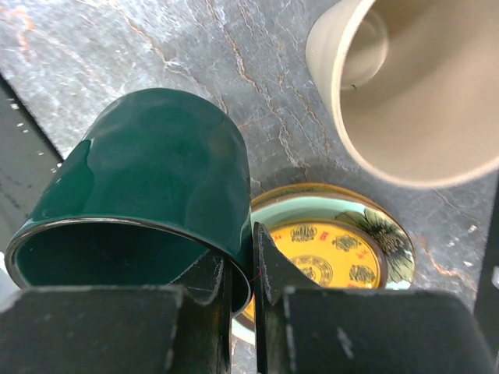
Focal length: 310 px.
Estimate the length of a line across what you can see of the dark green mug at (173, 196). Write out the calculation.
Actual span: about 7.0 cm
Edge pixels: (50, 182), (249, 206)
Span in the image = sqrt((249 - 50)^2 + (206 - 182)^2) = 200 px
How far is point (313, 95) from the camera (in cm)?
23.3
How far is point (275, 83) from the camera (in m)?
0.228
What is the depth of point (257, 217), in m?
0.245
